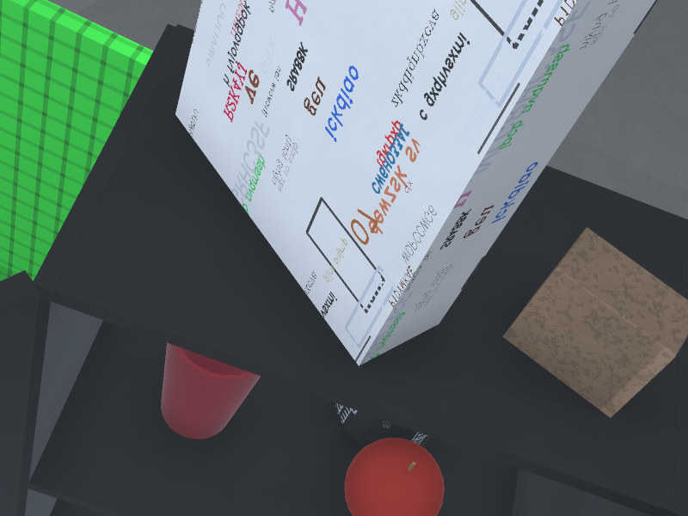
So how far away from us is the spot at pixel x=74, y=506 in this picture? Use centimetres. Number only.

97.5

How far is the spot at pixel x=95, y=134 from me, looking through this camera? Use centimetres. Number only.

105.6

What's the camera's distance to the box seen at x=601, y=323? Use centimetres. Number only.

55.1

